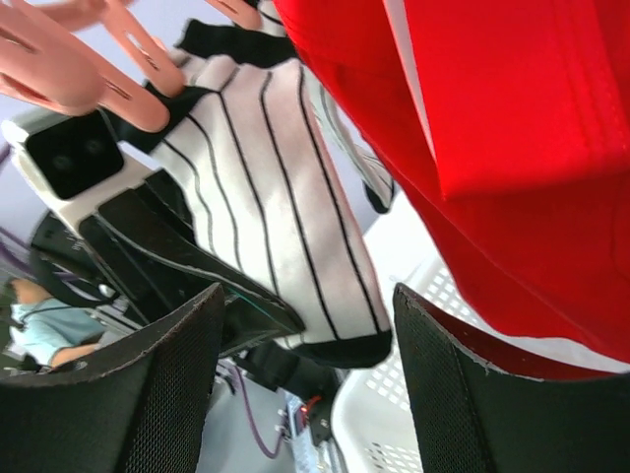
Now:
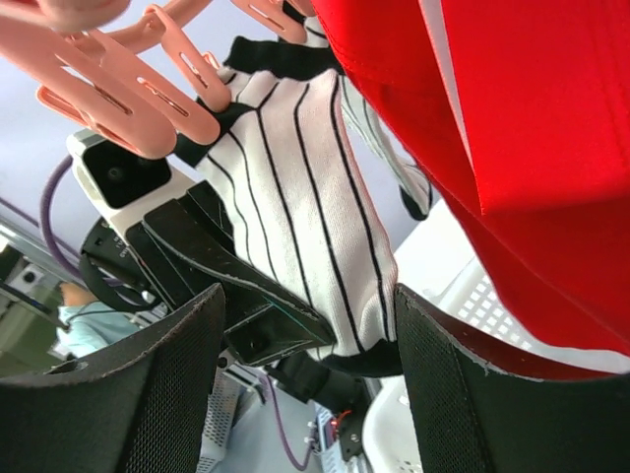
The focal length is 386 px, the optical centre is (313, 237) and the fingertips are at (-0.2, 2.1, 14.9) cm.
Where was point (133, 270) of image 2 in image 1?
[87, 264]
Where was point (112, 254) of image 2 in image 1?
[64, 247]
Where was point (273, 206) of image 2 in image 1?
[242, 195]
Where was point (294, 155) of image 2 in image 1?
[263, 143]
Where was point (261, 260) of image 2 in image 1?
[225, 250]
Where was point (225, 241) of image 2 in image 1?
[186, 232]
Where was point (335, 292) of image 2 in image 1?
[306, 281]
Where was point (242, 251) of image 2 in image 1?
[204, 241]
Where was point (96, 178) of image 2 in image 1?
[42, 168]
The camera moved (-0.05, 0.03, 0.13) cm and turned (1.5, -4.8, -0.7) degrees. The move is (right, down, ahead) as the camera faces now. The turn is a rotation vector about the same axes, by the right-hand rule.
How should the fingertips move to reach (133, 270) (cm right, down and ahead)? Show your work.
Match in image 1: (87, 264)
Lens distortion: small
Without the rotation = (87, 264) rotated by (-1.5, 4.8, 0.7) degrees = (128, 270)
Disparity in x = 128 − 133 = -5 px, too small to triangulate
Depth by eye ≈ 27.8 cm
Right of the camera = (x − centre x) × depth ÷ focal length = (133 − 313) × 27.8 ÷ 386 = -13.0 cm
Down from the camera = (y − centre y) × depth ÷ focal length = (270 − 237) × 27.8 ÷ 386 = 2.4 cm
From the fingertips = (right, down, depth) − fingertips = (-13.0, 2.4, 27.8) − (-0.2, 2.1, 14.9) = (-12.8, 0.3, 12.9) cm
If I closed now, would that point be between the fingertips? no
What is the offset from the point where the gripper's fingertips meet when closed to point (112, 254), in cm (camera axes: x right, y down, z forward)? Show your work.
Match in image 1: (64, 247)
Lens distortion: small
Without the rotation = (64, 247) rotated by (-1.5, 4.8, 0.7) degrees = (107, 254)
Disparity in x = 107 − 112 = -5 px, too small to triangulate
Depth by eye ≈ 27.4 cm
Right of the camera = (x − centre x) × depth ÷ focal length = (112 − 313) × 27.4 ÷ 386 = -14.3 cm
Down from the camera = (y − centre y) × depth ÷ focal length = (254 − 237) × 27.4 ÷ 386 = 1.2 cm
From the fingertips = (right, down, depth) − fingertips = (-14.3, 1.2, 27.4) − (-0.2, 2.1, 14.9) = (-14.1, -0.9, 12.5) cm
If I closed now, would that point be between the fingertips? no
